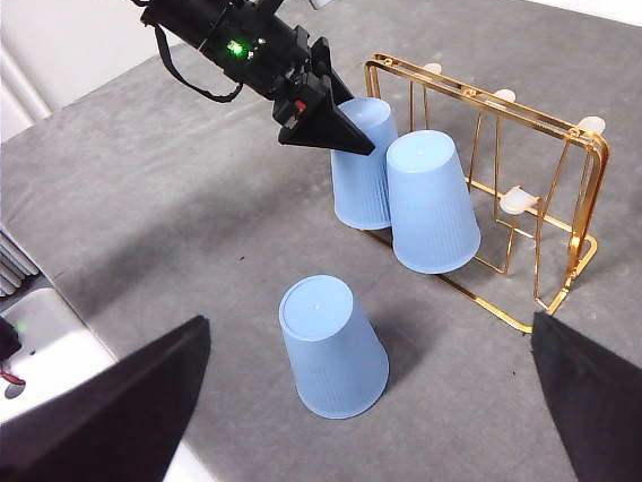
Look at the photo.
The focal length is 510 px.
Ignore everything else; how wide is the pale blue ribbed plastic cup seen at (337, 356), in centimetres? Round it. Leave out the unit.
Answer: 7
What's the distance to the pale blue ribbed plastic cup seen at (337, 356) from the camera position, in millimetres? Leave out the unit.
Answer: 367
